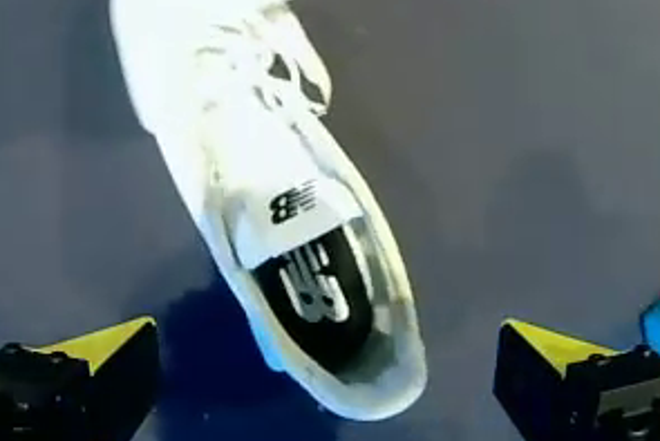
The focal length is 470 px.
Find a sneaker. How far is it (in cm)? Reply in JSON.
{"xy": [258, 169], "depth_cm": 19.1}
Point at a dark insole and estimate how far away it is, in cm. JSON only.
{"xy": [312, 280], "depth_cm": 24.9}
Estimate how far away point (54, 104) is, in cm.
27.3
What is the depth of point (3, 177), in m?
0.26
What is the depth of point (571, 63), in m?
0.33
